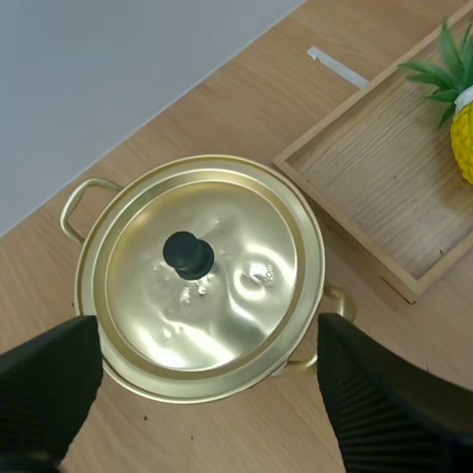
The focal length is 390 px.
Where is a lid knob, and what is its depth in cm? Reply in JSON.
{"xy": [187, 254], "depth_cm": 22.7}
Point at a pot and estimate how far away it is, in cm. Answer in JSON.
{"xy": [87, 297], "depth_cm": 25.8}
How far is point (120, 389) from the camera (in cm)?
30.4
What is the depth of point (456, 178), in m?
0.310
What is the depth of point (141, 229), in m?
0.275
